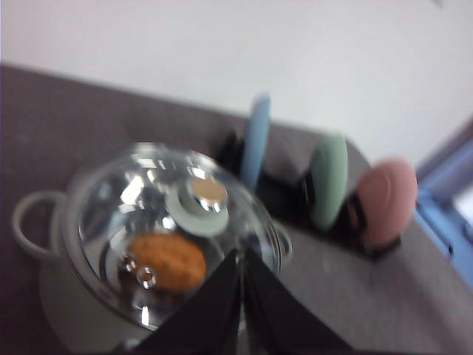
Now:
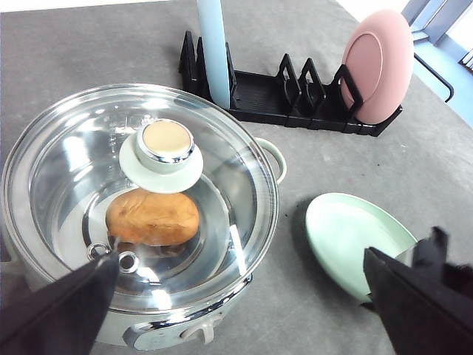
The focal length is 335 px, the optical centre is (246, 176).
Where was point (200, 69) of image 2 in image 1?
[236, 163]
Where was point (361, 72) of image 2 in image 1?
[368, 200]
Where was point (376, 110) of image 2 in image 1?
[377, 236]
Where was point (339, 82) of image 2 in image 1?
[348, 205]
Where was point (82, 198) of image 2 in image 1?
[113, 228]
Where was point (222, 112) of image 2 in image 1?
[249, 191]
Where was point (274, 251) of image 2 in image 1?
hidden
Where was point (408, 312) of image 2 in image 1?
on the gripper
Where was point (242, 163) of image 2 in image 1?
[254, 237]
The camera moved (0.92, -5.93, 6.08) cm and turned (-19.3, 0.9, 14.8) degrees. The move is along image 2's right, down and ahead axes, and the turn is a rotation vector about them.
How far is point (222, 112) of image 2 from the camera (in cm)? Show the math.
Same point in image 1: (249, 191)
Lens distortion: small
Corrected for the turn = (249, 191) rotated by (19.3, -0.9, -14.8) degrees = (233, 76)
Shift in y = 76 - 112 = -36 px
Pixels from centre = 76 - 176 = -100 px
Depth = (focal length · move down - pixels from centre · move ahead) / shift = (335 · (-5.93) - (-100) · 6.08) / (-36) = (-1986.55 - (-608)) / (-36) = -1378.55 / (-36) = 38.3 cm
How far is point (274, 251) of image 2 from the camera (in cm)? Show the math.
Same point in image 1: hidden, so can't triangulate
Estimated depth ≈ 47.3 cm
